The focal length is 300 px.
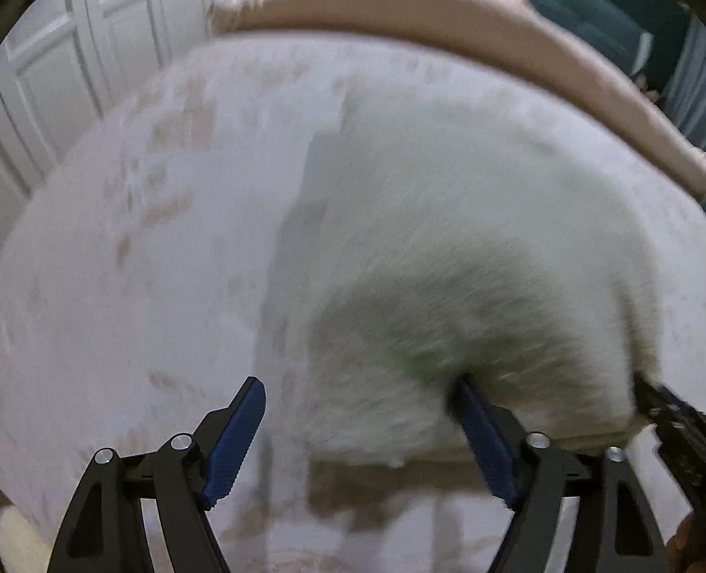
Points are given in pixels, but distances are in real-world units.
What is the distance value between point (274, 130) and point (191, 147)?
7.6 centimetres

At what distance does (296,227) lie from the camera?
17.6cm

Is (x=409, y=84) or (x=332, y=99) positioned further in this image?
(x=409, y=84)

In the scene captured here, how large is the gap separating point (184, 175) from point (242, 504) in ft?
0.733

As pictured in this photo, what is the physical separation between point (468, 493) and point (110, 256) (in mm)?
258

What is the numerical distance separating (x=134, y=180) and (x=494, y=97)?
461 mm

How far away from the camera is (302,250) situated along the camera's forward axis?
0.168m

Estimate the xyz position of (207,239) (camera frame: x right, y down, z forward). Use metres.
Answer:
(-0.090, -0.030, 0.166)

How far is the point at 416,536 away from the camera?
97mm

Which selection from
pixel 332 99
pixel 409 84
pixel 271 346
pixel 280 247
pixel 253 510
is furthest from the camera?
pixel 409 84

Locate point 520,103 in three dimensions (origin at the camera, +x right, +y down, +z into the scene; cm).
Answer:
(26.4, -29.9, 35.1)

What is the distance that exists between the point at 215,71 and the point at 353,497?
49.0 cm

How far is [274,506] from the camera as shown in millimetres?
100

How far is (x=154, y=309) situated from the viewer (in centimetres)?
14.0

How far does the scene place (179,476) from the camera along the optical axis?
5.4 cm

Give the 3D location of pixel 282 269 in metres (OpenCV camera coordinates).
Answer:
(-0.039, -0.009, 0.160)

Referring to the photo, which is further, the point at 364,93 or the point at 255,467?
the point at 364,93

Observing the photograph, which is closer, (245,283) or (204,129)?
(245,283)

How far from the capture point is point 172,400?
0.118 m

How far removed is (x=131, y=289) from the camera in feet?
0.472

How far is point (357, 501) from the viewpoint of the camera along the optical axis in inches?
4.12

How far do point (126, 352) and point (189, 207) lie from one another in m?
0.105

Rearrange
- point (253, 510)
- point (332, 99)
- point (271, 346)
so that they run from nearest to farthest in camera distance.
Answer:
point (253, 510)
point (271, 346)
point (332, 99)
